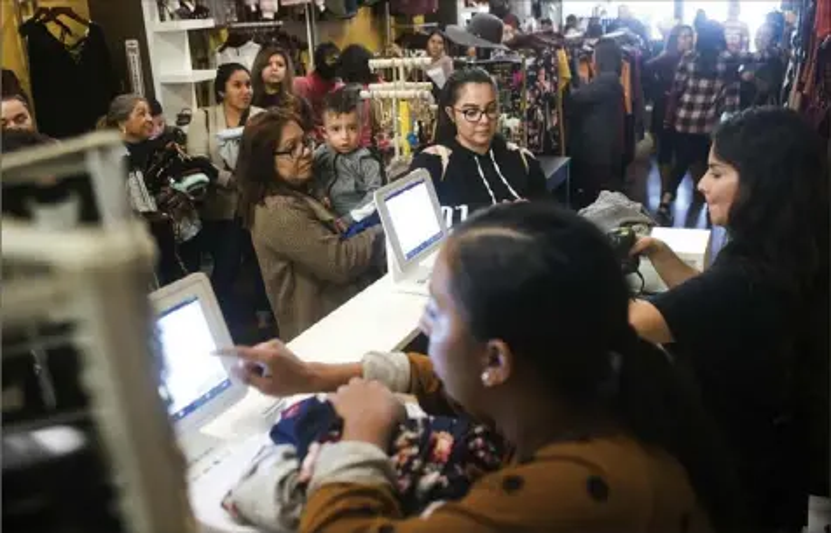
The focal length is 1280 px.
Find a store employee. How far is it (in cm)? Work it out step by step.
Pixel: (760, 311)
Edge pixels: (749, 112), (767, 528)
Size in pixels = √((767 - 749)² + (528 - 112)²) = 416 px
Actual size ≈ 94.0 cm
Distance = focal length × actual size / size in pixels = 1280 × 94.0 / 416 = 289.2 cm
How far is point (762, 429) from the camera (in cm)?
289.8
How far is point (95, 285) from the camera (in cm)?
165.5
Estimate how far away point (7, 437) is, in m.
1.775
